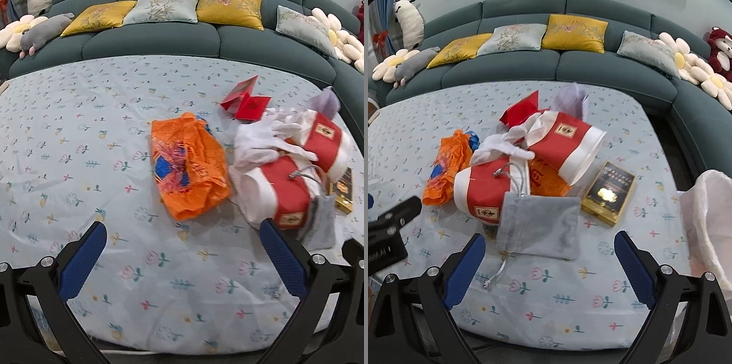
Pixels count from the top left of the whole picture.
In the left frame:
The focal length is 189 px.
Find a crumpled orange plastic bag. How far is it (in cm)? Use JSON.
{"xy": [190, 163], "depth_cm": 22.4}
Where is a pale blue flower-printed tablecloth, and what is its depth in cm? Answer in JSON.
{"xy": [64, 157], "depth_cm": 24.8}
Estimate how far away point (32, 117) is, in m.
0.31
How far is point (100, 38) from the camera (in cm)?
75.2
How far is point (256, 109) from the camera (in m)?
0.30
